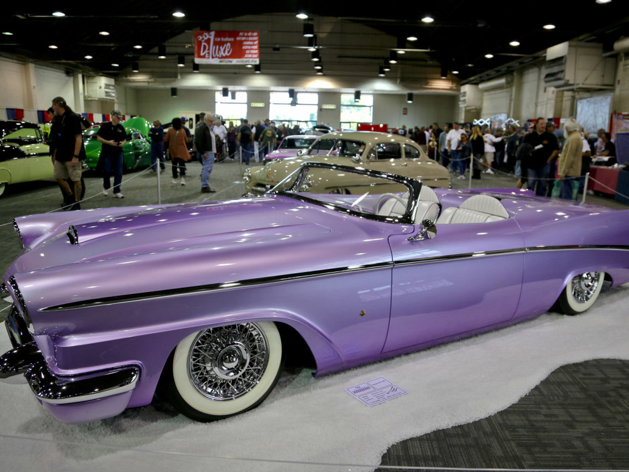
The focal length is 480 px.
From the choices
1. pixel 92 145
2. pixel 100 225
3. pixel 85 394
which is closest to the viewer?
pixel 85 394

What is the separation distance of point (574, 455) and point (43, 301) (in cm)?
234

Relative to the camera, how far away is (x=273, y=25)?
2476 centimetres

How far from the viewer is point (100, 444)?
7.21 feet

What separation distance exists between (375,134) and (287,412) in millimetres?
6147

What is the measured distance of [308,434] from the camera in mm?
2261

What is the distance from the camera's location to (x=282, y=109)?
32.0 meters

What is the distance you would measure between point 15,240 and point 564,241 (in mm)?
6016

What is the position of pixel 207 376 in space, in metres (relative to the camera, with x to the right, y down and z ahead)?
(-0.50, 0.66, 2.29)

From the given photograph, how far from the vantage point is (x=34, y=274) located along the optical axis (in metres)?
2.03

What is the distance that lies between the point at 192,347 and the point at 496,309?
190cm

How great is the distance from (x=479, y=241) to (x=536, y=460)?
1274 millimetres

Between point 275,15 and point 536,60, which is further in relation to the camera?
point 275,15

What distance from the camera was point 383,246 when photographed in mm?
2576

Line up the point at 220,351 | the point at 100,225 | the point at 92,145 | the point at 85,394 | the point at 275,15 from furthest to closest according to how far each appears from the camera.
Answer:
the point at 275,15 > the point at 92,145 > the point at 100,225 > the point at 220,351 > the point at 85,394

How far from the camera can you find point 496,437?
225cm

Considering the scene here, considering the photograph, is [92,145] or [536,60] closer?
[92,145]

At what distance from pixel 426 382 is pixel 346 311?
724mm

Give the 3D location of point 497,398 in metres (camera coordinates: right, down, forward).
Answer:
(0.99, 0.88, 2.58)

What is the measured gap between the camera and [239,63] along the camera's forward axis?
14959 mm

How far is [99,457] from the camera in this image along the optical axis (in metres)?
2.10

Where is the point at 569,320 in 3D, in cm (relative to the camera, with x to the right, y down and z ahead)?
(196, 65, 363)
